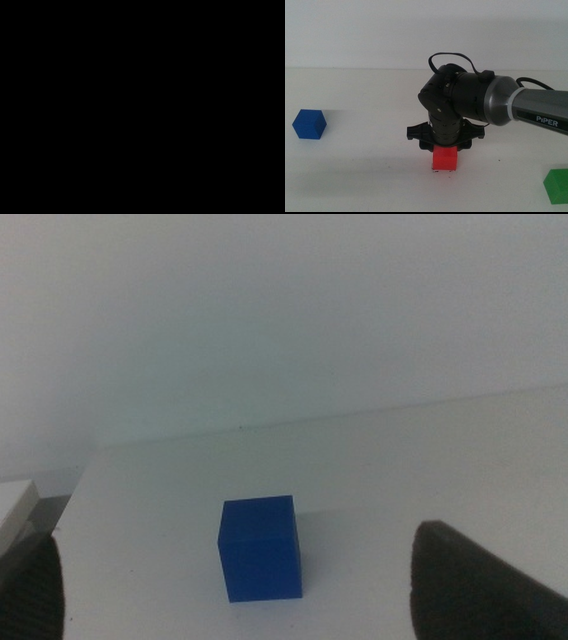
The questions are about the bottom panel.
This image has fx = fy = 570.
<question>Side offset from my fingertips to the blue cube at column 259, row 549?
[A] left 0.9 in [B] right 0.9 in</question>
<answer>B</answer>
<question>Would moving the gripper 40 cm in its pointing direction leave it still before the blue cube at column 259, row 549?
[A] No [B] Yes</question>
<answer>A</answer>
